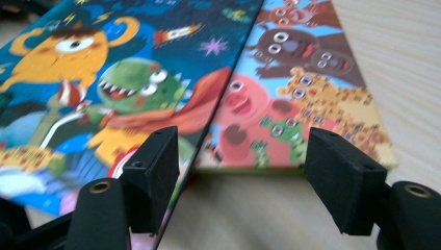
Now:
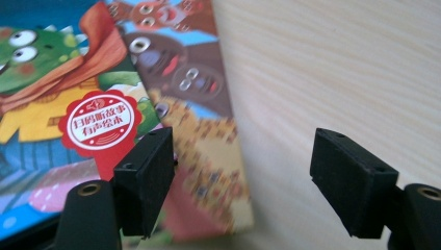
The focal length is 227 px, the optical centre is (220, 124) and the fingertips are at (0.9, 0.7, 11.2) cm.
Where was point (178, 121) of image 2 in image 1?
[321, 88]
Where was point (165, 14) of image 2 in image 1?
[296, 15]
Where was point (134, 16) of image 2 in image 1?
[272, 17]
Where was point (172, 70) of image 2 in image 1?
[309, 53]
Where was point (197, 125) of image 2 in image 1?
[337, 91]
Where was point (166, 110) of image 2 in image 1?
[311, 81]
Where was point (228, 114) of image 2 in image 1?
[361, 84]
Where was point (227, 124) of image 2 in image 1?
[362, 92]
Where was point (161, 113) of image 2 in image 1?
[307, 82]
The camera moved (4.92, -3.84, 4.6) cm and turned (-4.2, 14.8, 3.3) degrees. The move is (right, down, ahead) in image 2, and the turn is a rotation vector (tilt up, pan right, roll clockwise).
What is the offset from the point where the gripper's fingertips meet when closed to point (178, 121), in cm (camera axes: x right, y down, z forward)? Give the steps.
In image 1: (321, 88)
Lens distortion: small
With the camera's turn undone = (321, 88) rotated by (4.2, -14.8, -3.3) degrees = (255, 70)
Shift in x = 255 - 178 = 77 px
Pixels from centre = 255 - 220 = 35 px
Depth = (focal length · move right - pixels from centre · move ahead) / shift = (227 · 4.92 - 35 · 4.6) / 77 = (1116.84 - 161) / 77 = 955.84 / 77 = 12.4 cm
Right of the camera = (x - centre x) · depth / focal length = (178 - 220) · 12.4 / 227 = -2.3 cm
Down from the camera = (y - centre y) · depth / focal length = (121 - 124) · 12.4 / 227 = -0.2 cm
From the fingertips = (right, down, depth) - fingertips = (-2.3, -0.2, 12.4) - (0.9, 0.7, 11.2) = (-3.2, -0.9, 1.2) cm
Would the fingertips close on that exact spot? maybe
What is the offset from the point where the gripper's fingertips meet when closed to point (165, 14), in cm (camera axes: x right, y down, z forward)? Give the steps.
In image 1: (296, 15)
Lens distortion: small
With the camera's turn undone = (296, 15) rotated by (4.2, -14.8, -3.3) degrees = (230, -3)
Shift in x = 230 - 165 = 65 px
Pixels from centre = 230 - 220 = 10 px
Depth = (focal length · move right - pixels from centre · move ahead) / shift = (227 · 4.92 - 10 · 4.6) / 65 = (1116.84 - 46) / 65 = 1070.84 / 65 = 16.5 cm
Right of the camera = (x - centre x) · depth / focal length = (165 - 220) · 16.5 / 227 = -4.0 cm
Down from the camera = (y - centre y) · depth / focal length = (14 - 124) · 16.5 / 227 = -8.0 cm
From the fingertips = (right, down, depth) - fingertips = (-4.0, -8.0, 16.5) - (0.9, 0.7, 11.2) = (-4.9, -8.7, 5.3) cm
Would the fingertips close on that exact spot? no
